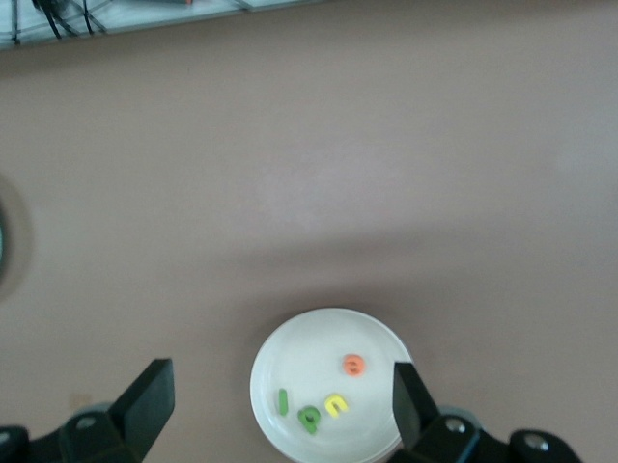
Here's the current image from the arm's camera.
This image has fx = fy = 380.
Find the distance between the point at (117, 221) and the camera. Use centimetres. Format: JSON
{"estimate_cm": 46.5}
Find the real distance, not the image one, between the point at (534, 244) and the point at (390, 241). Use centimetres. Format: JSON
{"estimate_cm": 17.4}
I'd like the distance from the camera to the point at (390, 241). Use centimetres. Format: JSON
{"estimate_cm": 45.5}
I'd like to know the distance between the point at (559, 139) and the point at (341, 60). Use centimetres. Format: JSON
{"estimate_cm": 27.6}
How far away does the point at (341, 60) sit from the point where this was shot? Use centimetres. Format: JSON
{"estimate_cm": 44.4}
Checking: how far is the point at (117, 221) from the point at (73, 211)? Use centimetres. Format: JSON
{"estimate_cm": 5.7}
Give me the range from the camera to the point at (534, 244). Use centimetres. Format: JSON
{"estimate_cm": 44.8}
